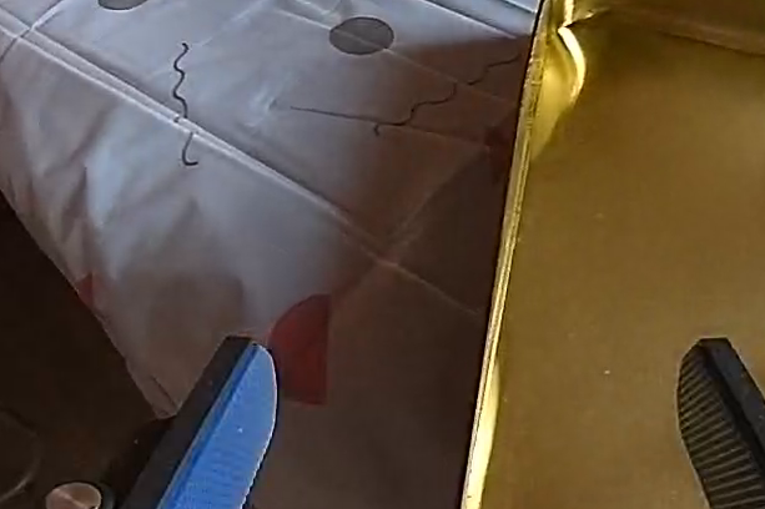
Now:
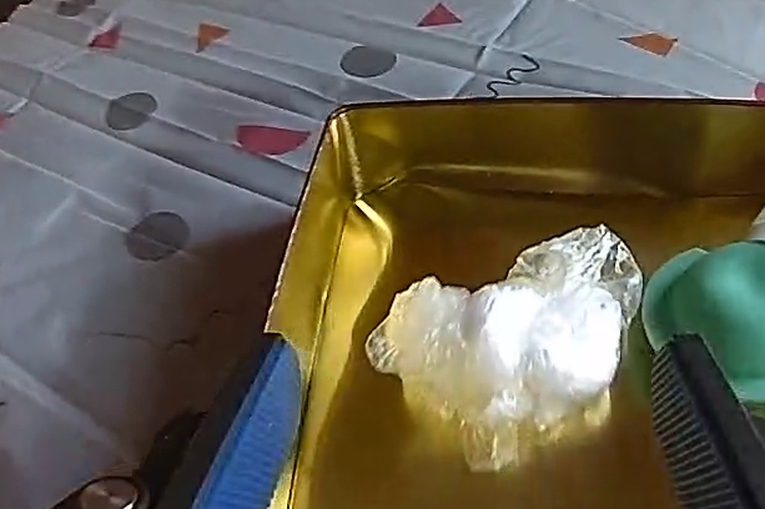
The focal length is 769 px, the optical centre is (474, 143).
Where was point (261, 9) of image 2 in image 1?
out of view
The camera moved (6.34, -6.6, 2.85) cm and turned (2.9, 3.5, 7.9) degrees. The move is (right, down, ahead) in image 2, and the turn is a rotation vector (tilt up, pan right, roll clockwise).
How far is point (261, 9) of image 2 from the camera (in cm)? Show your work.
In image 1: out of view, so can't triangulate
Depth by eye ≈ 46.6 cm
